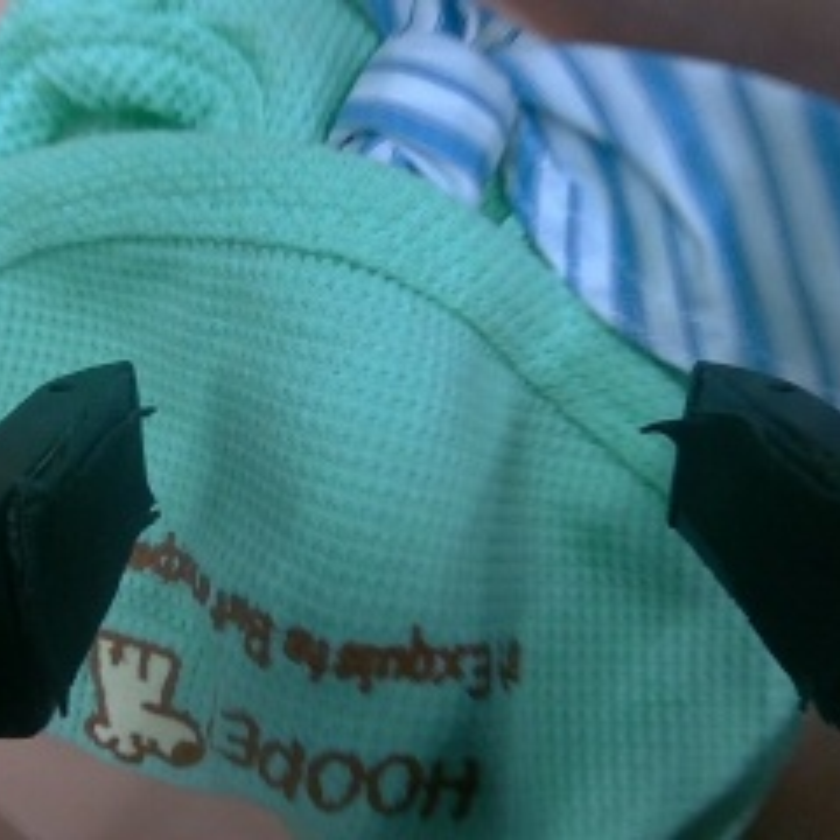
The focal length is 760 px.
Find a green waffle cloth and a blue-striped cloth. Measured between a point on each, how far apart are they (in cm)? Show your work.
Green waffle cloth: at (425, 645), depth ≈ 10.2 cm
Blue-striped cloth: at (736, 208), depth ≈ 10.0 cm
Offset in the image plane ≈ 7.1 cm
Depth offset = 10.2 − 10.0 = 0.2 cm
Straight-line distance = √(offset in the image plane² + depth offset²) = √(7.1² + 0.2²) = 7.1 cm
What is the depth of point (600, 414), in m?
0.115
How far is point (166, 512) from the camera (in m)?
0.102
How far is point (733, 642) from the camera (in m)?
0.112
